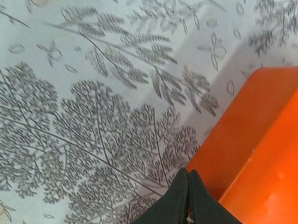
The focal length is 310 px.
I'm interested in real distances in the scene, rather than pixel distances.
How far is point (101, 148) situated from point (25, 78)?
0.188 feet

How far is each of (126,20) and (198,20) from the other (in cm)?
4.3

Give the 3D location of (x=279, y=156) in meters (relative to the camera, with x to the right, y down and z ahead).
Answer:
(0.063, 0.021, 0.139)

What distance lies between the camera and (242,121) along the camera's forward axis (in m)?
0.17

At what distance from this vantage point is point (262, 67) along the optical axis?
19.2 centimetres

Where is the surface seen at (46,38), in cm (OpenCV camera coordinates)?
(-5.6, -4.0, 18.2)

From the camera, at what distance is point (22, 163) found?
0.19 meters

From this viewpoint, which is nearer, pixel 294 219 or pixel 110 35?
pixel 294 219

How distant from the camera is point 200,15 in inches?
7.45

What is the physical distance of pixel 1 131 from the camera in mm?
185

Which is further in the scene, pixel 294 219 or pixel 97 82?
pixel 97 82

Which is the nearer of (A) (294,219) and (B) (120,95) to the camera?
(A) (294,219)

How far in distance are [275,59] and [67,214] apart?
168 millimetres

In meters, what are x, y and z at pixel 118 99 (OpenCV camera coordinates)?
(-0.017, -0.007, 0.189)

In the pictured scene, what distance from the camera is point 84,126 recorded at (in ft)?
0.62

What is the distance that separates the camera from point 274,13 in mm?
194

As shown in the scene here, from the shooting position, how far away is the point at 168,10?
18.7 centimetres

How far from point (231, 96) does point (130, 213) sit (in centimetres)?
10.1

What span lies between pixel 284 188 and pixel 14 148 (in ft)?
0.50

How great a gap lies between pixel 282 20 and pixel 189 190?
14.2 centimetres

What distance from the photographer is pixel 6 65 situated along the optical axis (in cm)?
18.1
